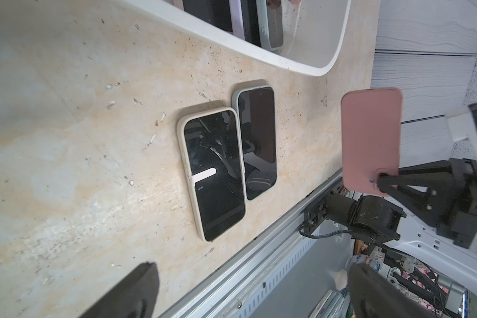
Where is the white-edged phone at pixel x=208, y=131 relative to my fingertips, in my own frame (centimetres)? 4.1 cm left / 0.5 cm up / 14.7 cm forward
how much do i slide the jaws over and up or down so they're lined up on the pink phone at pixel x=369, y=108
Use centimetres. 16.5 cm right / 1.1 cm up
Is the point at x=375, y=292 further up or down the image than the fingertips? down
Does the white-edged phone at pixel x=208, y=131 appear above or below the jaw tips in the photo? above
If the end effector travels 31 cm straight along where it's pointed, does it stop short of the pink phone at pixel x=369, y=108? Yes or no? no
